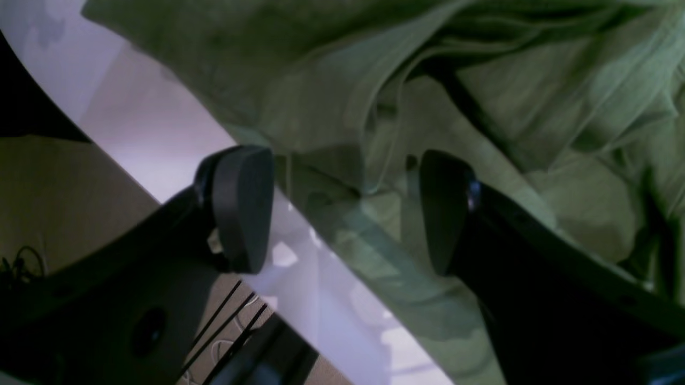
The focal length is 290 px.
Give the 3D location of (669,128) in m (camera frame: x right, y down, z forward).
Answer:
(0.130, -0.026, 0.114)

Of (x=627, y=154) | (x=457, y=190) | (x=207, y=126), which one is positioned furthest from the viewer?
(x=207, y=126)

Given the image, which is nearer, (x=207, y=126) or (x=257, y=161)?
(x=257, y=161)

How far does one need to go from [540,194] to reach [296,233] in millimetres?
124

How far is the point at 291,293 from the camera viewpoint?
0.589 feet

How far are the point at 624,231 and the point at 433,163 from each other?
105 mm

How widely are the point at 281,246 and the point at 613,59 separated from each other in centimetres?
17.1

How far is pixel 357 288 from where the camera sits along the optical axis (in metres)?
0.170

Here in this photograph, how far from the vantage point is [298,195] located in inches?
6.16

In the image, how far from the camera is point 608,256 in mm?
132

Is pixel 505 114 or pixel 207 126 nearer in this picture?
pixel 505 114

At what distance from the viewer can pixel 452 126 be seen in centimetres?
12.9

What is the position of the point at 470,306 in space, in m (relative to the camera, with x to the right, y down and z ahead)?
(0.066, 0.059, 0.152)

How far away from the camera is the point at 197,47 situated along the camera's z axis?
142 mm

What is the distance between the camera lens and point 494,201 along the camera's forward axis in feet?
0.255

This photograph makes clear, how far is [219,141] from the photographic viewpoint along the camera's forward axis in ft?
0.564

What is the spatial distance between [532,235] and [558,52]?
90 millimetres

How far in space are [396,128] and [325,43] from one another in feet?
0.171

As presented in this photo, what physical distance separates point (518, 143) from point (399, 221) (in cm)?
6.3

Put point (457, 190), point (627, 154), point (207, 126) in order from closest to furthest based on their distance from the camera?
1. point (457, 190)
2. point (627, 154)
3. point (207, 126)

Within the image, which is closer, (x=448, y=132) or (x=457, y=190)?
(x=457, y=190)

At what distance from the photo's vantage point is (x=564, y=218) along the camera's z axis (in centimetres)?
13.2

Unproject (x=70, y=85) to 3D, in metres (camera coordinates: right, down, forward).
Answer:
(-0.179, -0.071, 0.190)
